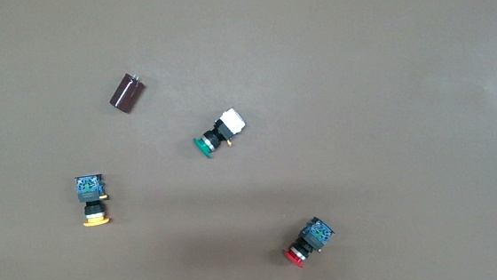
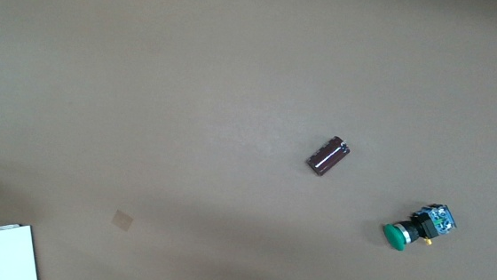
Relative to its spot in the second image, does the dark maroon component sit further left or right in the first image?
Left.

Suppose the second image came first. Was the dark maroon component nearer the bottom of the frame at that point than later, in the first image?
Yes.

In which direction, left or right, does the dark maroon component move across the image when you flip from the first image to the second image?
Right.

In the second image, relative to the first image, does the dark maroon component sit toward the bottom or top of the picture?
Bottom.

